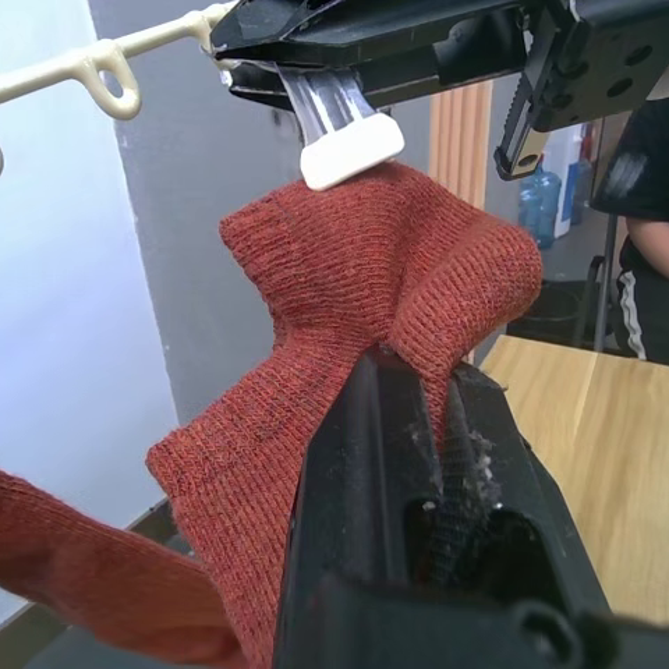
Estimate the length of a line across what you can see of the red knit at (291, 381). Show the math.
Real size ≈ 8.5 cm
Edge pixels: (184, 533), (433, 182)
Apparent size = √((433 − 184)² + (533 − 182)²) = 430 px
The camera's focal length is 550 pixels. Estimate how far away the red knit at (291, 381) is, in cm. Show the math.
Depth = focal length × real size ÷ apparent size = 550 × 8.5 ÷ 430 = 10.9 cm
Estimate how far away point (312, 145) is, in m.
0.121
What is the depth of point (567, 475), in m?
0.433
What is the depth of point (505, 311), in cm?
9.9
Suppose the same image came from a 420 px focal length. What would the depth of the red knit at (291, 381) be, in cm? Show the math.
Depth = focal length × real size ÷ apparent size = 420 × 8.5 ÷ 430 = 8.3 cm
